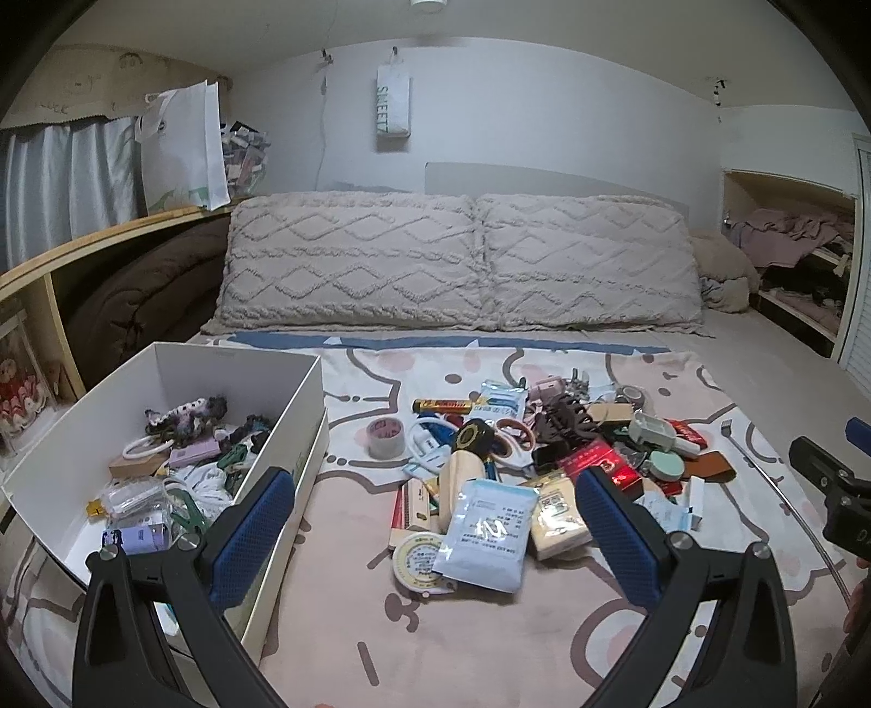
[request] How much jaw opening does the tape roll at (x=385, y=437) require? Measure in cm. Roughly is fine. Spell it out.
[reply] four centimetres
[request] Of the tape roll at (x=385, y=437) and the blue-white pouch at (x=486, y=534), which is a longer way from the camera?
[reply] the tape roll
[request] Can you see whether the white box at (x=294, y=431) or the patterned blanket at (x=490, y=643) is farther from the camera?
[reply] the white box
